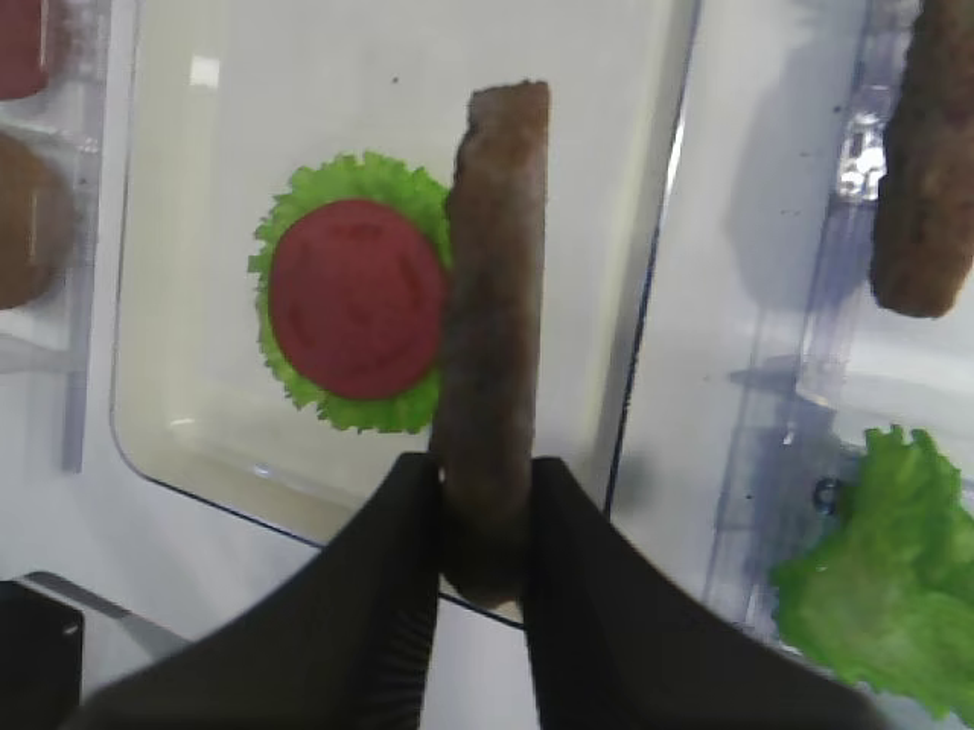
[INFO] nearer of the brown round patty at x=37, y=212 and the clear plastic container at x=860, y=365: the clear plastic container
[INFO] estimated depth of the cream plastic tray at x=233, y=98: 0.348 meters
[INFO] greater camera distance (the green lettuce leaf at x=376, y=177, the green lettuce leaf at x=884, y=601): the green lettuce leaf at x=376, y=177
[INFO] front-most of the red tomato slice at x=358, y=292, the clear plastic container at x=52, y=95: the red tomato slice
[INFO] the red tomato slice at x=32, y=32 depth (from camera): 0.370 meters
